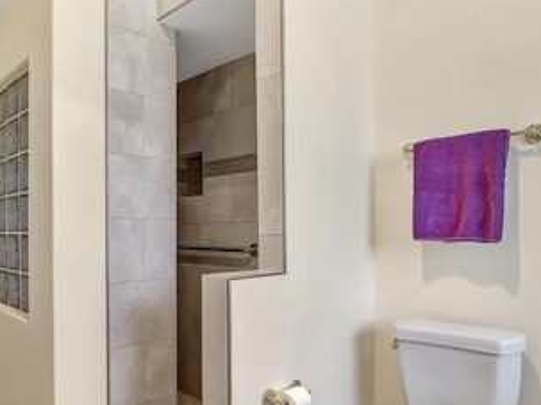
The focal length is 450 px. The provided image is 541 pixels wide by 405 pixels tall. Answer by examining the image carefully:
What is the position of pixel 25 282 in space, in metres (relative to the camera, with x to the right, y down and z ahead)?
(-1.22, 0.40, 2.07)

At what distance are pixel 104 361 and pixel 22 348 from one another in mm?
452

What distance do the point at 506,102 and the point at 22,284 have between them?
2248 mm

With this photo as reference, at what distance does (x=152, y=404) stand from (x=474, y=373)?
4.58 ft

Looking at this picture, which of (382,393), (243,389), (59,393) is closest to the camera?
(243,389)

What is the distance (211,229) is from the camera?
294 cm

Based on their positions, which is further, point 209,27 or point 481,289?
point 209,27

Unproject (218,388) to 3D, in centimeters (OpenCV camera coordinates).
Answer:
(-18, 61, 143)

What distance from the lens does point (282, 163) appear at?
164 centimetres

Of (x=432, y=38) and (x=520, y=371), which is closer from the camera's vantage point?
(x=520, y=371)

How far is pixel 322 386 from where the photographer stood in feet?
5.90

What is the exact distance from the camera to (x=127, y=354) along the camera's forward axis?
2.00m

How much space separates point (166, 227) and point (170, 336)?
1.81 ft

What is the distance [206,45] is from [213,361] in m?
1.79

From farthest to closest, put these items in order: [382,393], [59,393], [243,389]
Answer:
[382,393] > [59,393] > [243,389]

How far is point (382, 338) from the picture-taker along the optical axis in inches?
82.9

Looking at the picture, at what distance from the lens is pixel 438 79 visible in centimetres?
200

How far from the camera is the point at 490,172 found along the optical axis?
1.80m

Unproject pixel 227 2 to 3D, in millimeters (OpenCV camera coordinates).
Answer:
(-211, -887, 2081)

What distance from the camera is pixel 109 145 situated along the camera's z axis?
201 centimetres

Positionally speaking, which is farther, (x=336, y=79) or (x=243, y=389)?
(x=336, y=79)

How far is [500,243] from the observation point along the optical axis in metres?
1.84

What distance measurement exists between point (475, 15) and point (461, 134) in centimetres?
45
